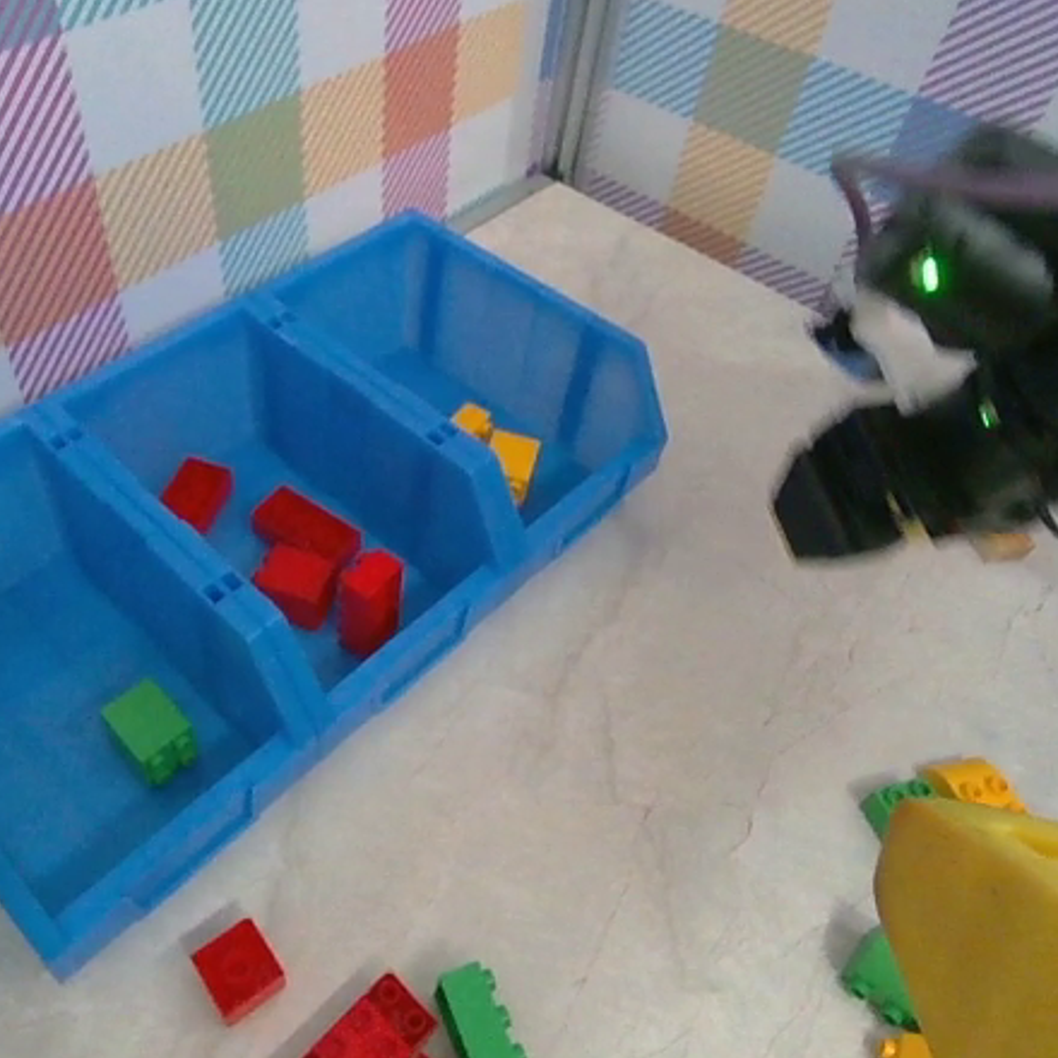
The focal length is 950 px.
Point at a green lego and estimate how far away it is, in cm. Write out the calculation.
Location: (155, 734)
Opposite edges: (124, 694), (181, 768)
Span in pixels = √((181 - 124)² + (768 - 694)²) = 93 px
Actual span ≈ 4.9 cm
Depth = focal length · actual span / span in pixels = 950 · 4.9 / 93 = 50.1 cm
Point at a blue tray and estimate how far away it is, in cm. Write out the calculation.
Location: (6, 585)
Opposite edges: (109, 368), (383, 706)
Span in pixels = √((383 - 109)² + (706 - 368)²) = 435 px
Actual span ≈ 24.7 cm
Depth = focal length · actual span / span in pixels = 950 · 24.7 / 435 = 53.9 cm
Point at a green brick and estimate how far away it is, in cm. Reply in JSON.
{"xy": [871, 975], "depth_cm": 43.5}
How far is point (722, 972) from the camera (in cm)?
45.0
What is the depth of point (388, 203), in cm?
81.8
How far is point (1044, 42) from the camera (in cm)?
65.7
